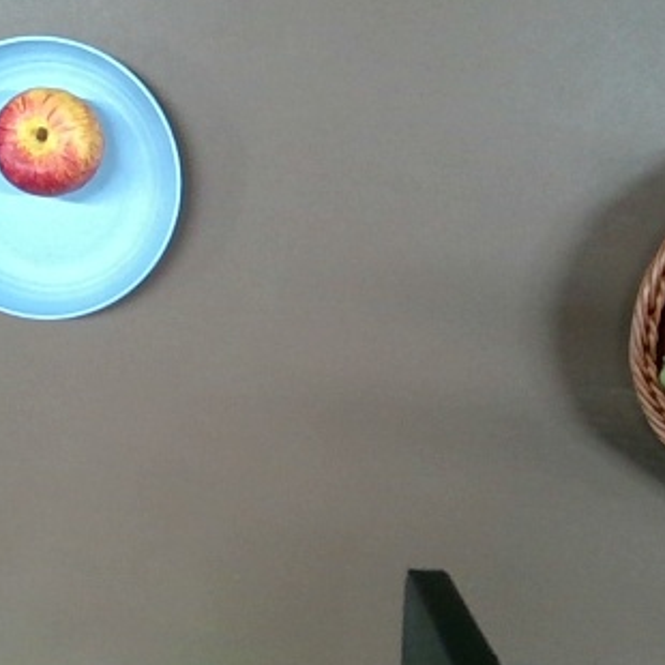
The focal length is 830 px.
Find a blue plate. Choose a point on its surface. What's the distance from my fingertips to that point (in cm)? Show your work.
Where the fingertips would meet: at (160, 617), depth ≈ 16.4 cm
Blue plate: at (35, 239), depth ≈ 60.6 cm
Forward = object depth - fingertip depth = 60.6 - 16.4 = 44.2 cm
Right of the fingertips ≈ -11.9 cm
Down from the fingertips ≈ -10.9 cm
Straight-line distance = √(forward² + right² + down²) = √(44.2² + (-11.9)² + (-10.9)²) = 47.1 cm
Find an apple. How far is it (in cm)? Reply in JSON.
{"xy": [50, 140], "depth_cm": 53.9}
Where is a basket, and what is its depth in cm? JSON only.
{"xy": [646, 348], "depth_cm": 55.0}
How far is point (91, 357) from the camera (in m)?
0.630
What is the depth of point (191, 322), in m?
0.620
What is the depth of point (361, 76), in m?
0.579
